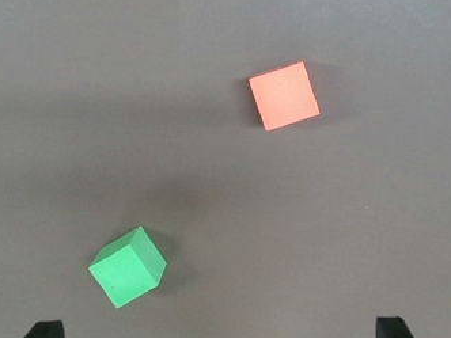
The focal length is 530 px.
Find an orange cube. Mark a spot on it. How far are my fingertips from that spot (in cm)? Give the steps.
Where the fingertips would meet: pixel (220, 327), depth ≈ 16.4 cm
Orange cube: pixel (284, 97), depth ≈ 57.0 cm
Ahead = object depth − fingertip depth = 57.0 − 16.4 = 40.6 cm
Right of the fingertips ≈ 4.2 cm
Down from the fingertips ≈ -10.3 cm
Total distance = √(ahead² + right² + down²) = √(40.6² + 4.2² + (-10.3)²) = 42.1 cm
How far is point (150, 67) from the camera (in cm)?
62.5
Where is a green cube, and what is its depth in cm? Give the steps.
Pixel: (127, 269)
Opposite edges: (101, 285), (156, 249)
Apparent size = √((156 − 101)² + (285 − 249)²) = 66 px
Physical size ≈ 7.7 cm
Distance from the camera = focal length × physical size / apparent size = 530 × 7.7 / 66 = 61.8 cm
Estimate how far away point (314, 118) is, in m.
0.633
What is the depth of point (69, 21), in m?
0.617
